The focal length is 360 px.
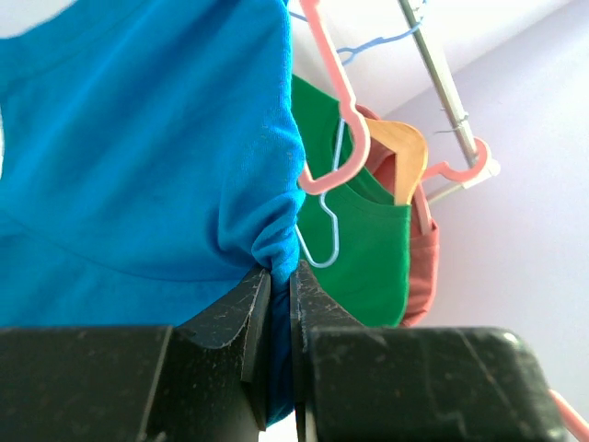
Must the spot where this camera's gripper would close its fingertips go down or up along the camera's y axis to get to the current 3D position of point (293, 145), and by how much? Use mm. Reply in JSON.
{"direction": "up", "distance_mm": 44}

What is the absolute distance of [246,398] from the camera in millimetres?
63

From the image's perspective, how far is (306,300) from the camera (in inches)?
3.78

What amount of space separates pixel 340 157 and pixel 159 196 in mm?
438

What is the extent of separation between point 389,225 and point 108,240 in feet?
1.383

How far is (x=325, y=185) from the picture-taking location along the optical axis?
11.57 inches

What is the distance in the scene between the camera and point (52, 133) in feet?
0.584

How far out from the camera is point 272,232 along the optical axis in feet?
0.401

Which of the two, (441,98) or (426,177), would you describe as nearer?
(441,98)

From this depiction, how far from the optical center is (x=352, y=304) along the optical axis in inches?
21.44

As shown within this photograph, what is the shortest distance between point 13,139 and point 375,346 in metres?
0.231

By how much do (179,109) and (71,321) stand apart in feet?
0.381

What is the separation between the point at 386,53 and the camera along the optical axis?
704mm

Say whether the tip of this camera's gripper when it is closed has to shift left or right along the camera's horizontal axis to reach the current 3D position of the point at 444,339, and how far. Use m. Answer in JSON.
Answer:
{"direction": "right", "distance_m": 0.019}

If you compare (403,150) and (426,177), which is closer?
(403,150)

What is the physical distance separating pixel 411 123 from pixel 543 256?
0.388 metres

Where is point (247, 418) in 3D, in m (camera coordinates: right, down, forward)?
(-0.010, 0.039, 0.073)

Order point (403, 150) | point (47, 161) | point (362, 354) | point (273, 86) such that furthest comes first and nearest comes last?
point (403, 150)
point (47, 161)
point (273, 86)
point (362, 354)

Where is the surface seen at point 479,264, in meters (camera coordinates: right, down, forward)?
(0.350, 0.074, 0.686)

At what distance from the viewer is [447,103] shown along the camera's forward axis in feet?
1.519

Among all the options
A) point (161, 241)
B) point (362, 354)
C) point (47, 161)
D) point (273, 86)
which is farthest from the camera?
point (47, 161)

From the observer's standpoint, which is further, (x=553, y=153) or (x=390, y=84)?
(x=390, y=84)

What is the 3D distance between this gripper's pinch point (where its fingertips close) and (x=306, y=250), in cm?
42.1

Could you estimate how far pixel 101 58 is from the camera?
16.5 cm

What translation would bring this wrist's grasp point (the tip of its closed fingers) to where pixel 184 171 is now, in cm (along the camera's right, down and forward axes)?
(-4.3, -4.0, 0.5)

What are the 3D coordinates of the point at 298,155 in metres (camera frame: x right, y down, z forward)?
(0.001, -0.025, 0.126)

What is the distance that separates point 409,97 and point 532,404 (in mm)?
901
